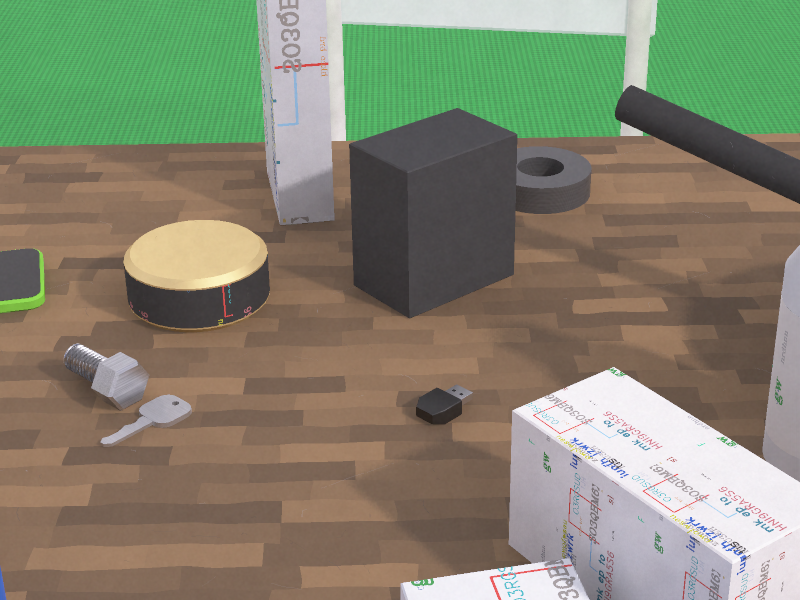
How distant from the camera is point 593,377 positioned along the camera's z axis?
700 mm

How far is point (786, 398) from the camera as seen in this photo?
741 mm

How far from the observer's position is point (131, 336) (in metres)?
0.89

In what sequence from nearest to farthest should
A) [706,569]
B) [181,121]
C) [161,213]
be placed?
[706,569]
[161,213]
[181,121]

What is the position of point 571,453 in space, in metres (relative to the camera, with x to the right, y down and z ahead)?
(0.073, 0.065, 0.650)

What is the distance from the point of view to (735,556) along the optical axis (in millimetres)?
587

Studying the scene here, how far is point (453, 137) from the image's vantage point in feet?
2.94

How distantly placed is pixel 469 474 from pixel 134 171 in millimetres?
433

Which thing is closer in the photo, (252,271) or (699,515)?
(699,515)

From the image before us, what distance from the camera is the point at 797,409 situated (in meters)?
0.74

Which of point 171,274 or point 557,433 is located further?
point 171,274

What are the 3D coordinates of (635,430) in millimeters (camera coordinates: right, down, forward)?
(102, 56, 662)

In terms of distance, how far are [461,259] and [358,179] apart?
78 millimetres

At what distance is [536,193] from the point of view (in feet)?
3.33

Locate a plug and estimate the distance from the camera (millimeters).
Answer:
(442, 404), 803 millimeters

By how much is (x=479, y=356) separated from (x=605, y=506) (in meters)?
0.23

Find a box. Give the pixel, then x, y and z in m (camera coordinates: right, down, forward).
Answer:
[433,210], at (0.019, -0.051, 0.878)

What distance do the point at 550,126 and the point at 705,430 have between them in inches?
103.71

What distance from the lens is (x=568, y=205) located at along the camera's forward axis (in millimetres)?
1022
